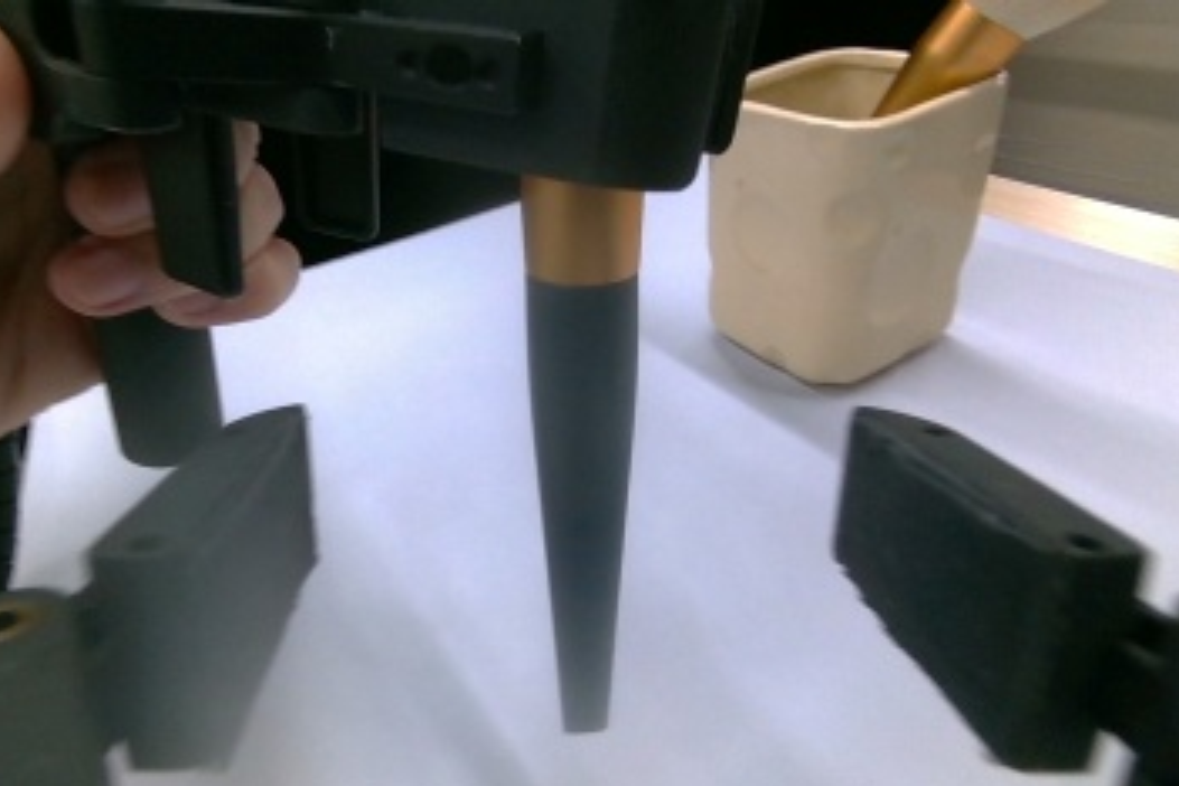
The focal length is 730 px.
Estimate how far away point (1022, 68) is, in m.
1.297
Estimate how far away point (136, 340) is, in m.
0.164
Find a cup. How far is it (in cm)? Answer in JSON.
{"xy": [848, 189], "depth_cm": 24.1}
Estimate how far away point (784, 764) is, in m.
0.180
